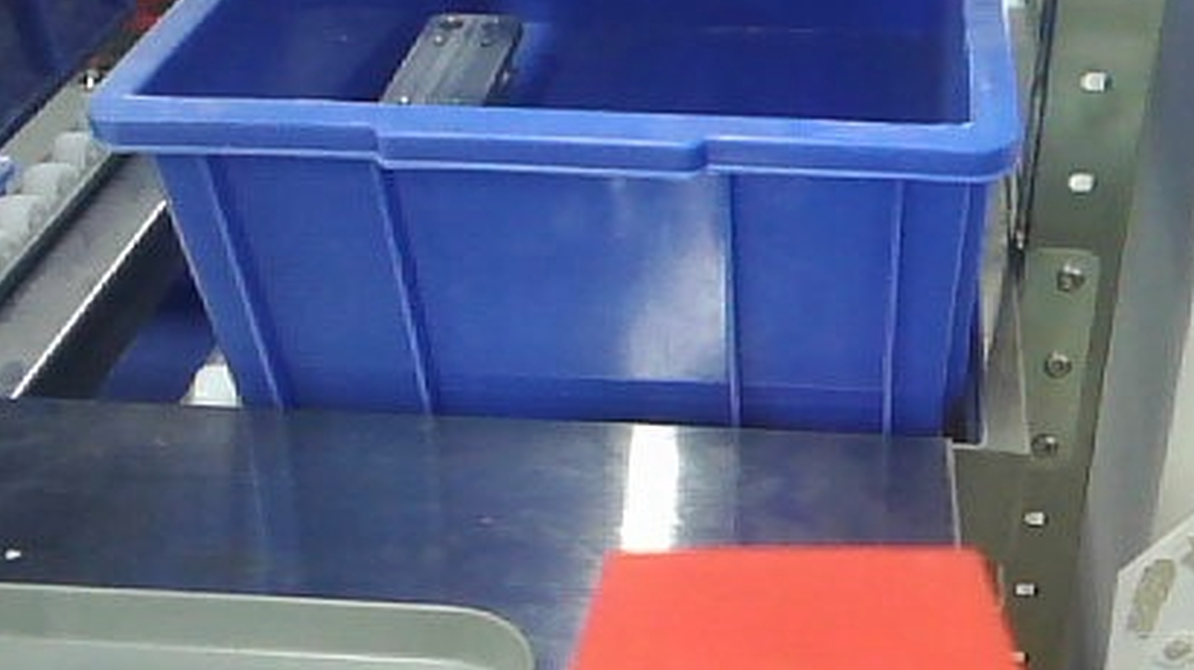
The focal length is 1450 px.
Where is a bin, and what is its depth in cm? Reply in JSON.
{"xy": [709, 217], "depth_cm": 55.2}
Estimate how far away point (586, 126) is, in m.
0.529
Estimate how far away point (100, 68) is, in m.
0.944
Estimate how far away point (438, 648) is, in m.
0.474
